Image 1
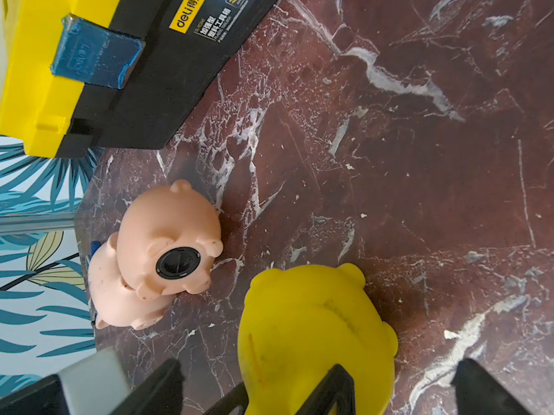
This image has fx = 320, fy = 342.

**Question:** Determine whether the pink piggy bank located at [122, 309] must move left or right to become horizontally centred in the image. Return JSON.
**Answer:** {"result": "right"}

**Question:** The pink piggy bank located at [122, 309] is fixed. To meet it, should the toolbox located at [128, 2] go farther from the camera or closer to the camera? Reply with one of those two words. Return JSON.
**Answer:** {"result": "farther"}

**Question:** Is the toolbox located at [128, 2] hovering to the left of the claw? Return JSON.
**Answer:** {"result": true}

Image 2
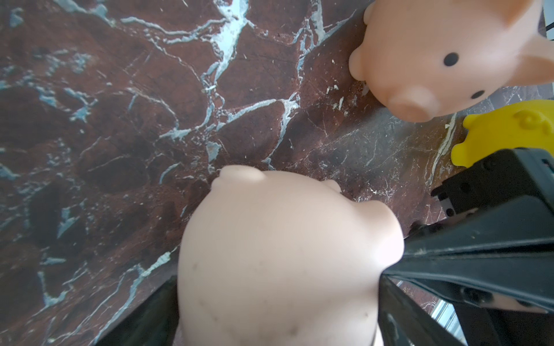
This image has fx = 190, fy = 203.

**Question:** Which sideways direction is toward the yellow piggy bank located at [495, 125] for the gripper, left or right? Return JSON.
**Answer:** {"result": "right"}

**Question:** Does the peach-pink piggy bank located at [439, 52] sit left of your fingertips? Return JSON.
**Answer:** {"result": false}

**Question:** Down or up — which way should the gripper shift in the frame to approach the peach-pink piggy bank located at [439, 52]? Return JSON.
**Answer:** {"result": "up"}

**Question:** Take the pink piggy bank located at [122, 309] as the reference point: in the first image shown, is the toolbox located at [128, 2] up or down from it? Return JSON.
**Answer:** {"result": "up"}

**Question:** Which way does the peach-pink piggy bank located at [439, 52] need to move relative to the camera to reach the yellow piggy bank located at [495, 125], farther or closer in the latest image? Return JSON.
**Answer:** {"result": "farther"}

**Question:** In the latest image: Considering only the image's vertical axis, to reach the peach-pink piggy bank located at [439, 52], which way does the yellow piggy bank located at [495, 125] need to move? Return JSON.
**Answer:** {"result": "up"}

